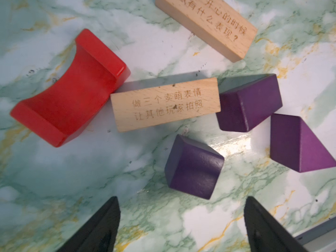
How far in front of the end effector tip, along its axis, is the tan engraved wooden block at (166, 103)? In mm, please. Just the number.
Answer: 42
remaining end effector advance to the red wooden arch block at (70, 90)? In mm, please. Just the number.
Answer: 33
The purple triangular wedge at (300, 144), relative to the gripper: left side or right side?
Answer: right
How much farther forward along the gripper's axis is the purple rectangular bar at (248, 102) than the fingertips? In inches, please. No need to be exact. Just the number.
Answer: 2
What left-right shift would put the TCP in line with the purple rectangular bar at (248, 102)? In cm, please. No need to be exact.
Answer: right by 5
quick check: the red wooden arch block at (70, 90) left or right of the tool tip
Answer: left
